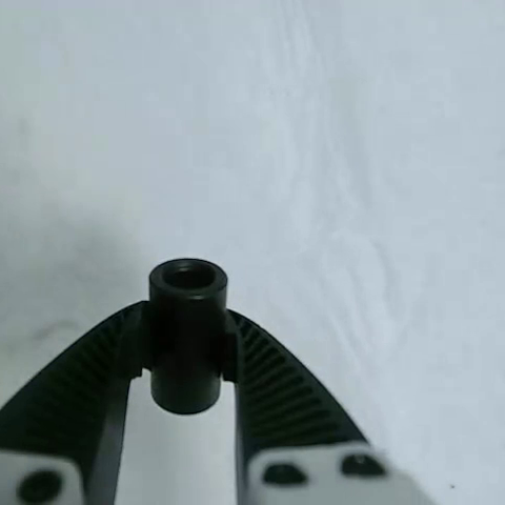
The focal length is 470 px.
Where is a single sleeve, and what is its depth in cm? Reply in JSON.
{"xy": [188, 304], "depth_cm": 11.9}
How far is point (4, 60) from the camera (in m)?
0.197
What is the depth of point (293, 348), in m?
0.180
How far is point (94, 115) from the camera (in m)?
0.191
